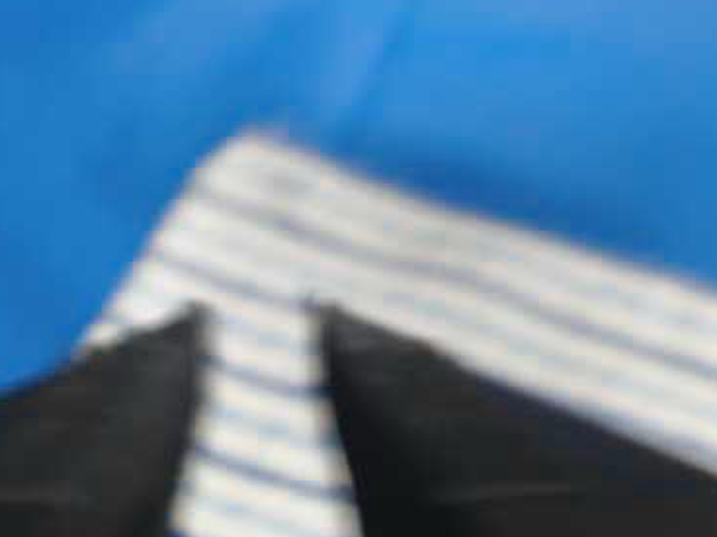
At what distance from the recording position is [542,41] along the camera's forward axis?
0.469 m

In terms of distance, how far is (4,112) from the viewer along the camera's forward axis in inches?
16.68

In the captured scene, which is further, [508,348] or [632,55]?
[632,55]

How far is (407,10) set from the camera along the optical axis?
47.6 cm

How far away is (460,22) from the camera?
474 mm

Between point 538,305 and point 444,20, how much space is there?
0.138 metres

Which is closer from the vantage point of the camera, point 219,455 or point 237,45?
point 219,455

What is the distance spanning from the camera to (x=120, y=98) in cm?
43.3

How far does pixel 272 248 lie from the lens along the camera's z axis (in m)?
0.395

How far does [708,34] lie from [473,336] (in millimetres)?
177

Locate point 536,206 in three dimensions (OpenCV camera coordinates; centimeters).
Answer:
(5.8, -2.0, 41.6)

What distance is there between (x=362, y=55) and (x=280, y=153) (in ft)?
0.193

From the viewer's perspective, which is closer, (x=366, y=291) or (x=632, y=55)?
(x=366, y=291)

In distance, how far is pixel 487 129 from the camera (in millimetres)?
437

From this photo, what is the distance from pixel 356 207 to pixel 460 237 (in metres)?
0.035

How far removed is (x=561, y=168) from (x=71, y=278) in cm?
16.8

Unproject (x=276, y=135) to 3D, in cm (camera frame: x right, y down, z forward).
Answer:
(-2.8, -4.6, 42.8)

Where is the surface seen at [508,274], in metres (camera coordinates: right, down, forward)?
(0.047, 0.002, 0.395)

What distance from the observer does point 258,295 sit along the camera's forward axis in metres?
0.383

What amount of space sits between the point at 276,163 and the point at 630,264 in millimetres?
119

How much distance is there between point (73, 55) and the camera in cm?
44.5
